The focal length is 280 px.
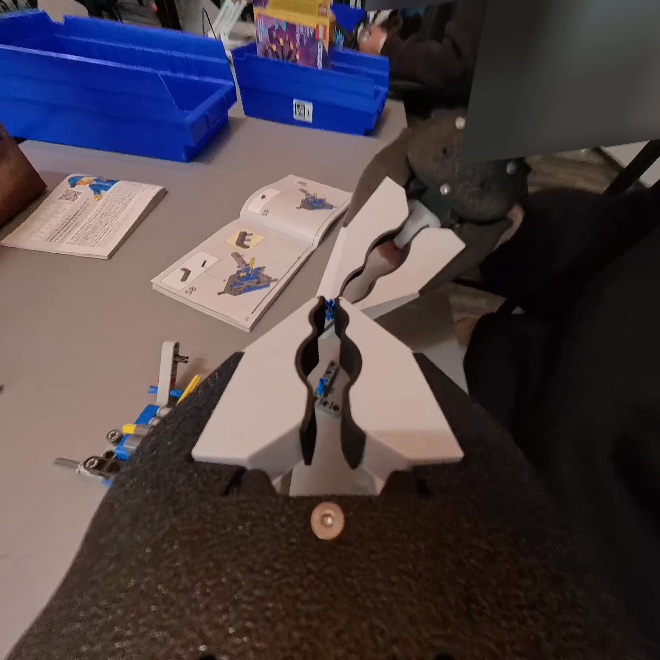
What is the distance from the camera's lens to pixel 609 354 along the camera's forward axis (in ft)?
0.586

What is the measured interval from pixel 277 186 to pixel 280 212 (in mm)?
67

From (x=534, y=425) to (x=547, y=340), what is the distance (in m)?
0.087

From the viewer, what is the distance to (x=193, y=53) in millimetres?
449

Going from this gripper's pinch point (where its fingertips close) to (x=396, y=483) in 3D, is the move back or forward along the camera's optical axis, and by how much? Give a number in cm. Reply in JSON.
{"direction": "back", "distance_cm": 9.4}

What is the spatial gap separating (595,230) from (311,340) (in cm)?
29.1

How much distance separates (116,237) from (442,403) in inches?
13.71

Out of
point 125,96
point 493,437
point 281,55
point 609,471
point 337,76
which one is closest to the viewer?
point 493,437

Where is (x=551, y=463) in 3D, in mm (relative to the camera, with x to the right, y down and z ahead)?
(141, 85, 177)

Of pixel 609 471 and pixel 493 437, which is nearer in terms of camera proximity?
pixel 493 437

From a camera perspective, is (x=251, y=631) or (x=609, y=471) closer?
(x=251, y=631)

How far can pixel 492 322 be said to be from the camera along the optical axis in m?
0.303

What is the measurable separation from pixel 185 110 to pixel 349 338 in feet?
2.064

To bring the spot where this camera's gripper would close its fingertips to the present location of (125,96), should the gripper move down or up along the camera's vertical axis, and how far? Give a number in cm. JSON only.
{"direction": "up", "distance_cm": 26.7}

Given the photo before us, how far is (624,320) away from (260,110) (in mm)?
701

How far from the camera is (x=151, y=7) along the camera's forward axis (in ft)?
12.070

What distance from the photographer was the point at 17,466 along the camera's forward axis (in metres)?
0.166

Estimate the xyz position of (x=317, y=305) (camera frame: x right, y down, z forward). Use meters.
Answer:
(-0.006, -0.011, 0.124)

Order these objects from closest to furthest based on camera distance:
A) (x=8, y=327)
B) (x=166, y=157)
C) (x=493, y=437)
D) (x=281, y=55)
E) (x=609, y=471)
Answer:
(x=493, y=437) → (x=609, y=471) → (x=8, y=327) → (x=166, y=157) → (x=281, y=55)

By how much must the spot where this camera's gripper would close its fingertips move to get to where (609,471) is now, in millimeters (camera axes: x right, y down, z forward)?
(158, 94, 4)

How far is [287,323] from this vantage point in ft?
0.367

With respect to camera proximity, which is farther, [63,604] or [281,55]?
[281,55]

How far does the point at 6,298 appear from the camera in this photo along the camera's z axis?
0.770ft

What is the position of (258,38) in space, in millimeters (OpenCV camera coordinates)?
(-134, -549, 521)

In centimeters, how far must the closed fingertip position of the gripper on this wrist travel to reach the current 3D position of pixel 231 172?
35.2

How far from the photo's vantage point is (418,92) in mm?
790

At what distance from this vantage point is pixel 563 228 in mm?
249
